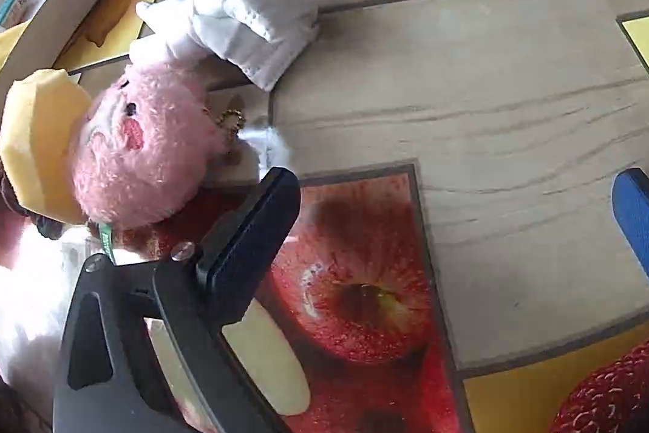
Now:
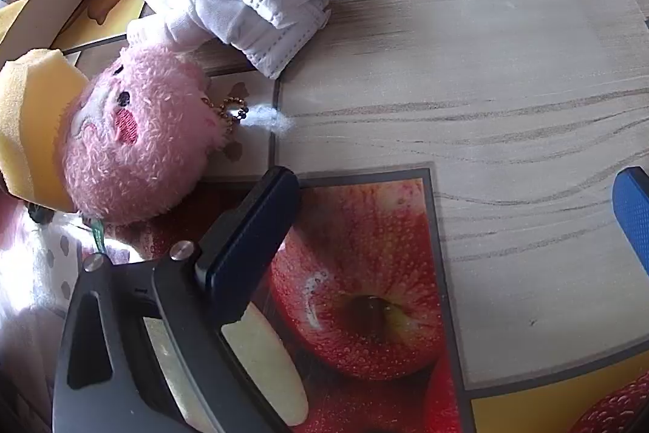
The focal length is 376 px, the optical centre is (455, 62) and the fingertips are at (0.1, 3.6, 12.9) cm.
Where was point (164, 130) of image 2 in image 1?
[169, 136]
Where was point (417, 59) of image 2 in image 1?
[400, 67]
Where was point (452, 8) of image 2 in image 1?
[432, 18]
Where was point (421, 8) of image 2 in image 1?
[403, 20]
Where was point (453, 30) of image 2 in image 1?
[433, 38]
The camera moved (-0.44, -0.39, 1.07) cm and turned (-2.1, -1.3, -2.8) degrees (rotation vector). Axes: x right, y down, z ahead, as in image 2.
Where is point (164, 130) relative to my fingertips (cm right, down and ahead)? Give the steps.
Same point in image 1: (169, 136)
Lens distortion: large, but it mostly cancels out here
With the camera's turn undone = (169, 136) rotated by (2.1, 1.3, 2.8) degrees = (181, 107)
Disparity in y = 107 - 130 = -23 px
Pixels from centre = 107 - 62 = 45 px
Depth = (focal length · move down - pixels from centre · move ahead) / disparity = (376 · (-0.39) - 45 · 1.07) / (-23) = (-146.64 - 48.15) / (-23) = -194.79 / (-23) = 8.5 cm
Right of the camera ≈ -8.6 cm
Down from the camera ≈ 2.0 cm
Offset = (right, down, depth) - fingertips = (-8.6, 2.0, 8.5) - (0.1, 3.6, 12.9) = (-8.7, -1.6, -4.4) cm
Would the fingertips close on that exact spot? no
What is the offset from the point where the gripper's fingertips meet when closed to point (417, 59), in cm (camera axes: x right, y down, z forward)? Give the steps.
Same point in image 1: (400, 67)
Lens distortion: small
With the camera's turn undone = (400, 67) rotated by (2.1, 1.3, 2.8) degrees = (409, 51)
Disparity in x = 409 - 417 = -8 px, too small to triangulate
Estimated depth ≈ 14.0 cm
Right of the camera = (x - centre x) · depth / focal length = (417 - 455) · 14.0 / 376 = -1.4 cm
Down from the camera = (y - centre y) · depth / focal length = (59 - 62) · 14.0 / 376 = -0.1 cm
Offset = (right, down, depth) - fingertips = (-1.4, -0.1, 14.0) - (0.1, 3.6, 12.9) = (-1.5, -3.7, 1.1) cm
Would the fingertips close on that exact spot? no
